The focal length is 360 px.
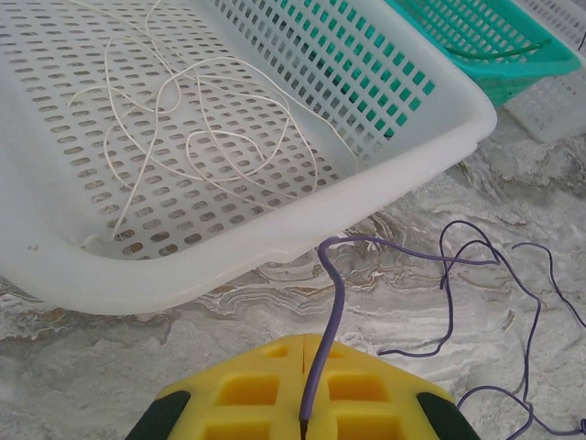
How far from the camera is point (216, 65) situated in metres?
0.32

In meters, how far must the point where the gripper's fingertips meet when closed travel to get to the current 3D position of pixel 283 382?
0.03

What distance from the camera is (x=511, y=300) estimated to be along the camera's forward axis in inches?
11.36

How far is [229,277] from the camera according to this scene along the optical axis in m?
0.10

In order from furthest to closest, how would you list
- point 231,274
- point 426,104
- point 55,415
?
1. point 426,104
2. point 55,415
3. point 231,274

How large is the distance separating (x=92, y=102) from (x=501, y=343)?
33.4 cm

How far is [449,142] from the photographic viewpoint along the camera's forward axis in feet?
0.59

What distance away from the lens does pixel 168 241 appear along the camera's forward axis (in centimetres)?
20.4

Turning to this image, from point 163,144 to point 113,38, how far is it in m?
0.12

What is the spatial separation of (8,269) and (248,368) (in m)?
0.06

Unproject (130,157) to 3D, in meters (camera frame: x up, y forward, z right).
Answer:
(0.040, 0.227, -0.106)

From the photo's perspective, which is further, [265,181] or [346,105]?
[346,105]

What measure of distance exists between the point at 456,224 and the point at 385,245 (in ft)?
0.29

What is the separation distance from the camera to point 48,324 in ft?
0.55

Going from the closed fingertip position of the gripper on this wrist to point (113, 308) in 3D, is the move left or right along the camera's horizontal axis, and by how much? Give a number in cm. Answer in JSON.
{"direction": "left", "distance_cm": 4.4}

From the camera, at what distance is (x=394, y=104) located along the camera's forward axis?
0.26m

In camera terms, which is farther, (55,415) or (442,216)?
(442,216)

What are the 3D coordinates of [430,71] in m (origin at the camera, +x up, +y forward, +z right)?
(0.101, 0.241, 0.090)

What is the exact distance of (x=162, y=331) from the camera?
0.18 metres

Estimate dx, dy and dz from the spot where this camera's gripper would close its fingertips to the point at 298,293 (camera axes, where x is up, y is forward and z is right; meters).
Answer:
(-0.010, 0.130, 0.000)

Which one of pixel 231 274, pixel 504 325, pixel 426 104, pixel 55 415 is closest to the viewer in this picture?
pixel 231 274

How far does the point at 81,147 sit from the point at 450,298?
0.27 meters

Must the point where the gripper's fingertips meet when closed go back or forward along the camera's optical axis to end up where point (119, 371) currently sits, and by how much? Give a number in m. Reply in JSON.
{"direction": "forward", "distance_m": 0.073}

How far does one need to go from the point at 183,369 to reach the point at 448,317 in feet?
0.59

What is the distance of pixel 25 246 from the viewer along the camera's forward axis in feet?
0.27

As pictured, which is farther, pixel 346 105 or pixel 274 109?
pixel 274 109

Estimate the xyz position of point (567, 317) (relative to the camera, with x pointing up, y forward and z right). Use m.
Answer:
(-0.082, 0.300, 0.228)
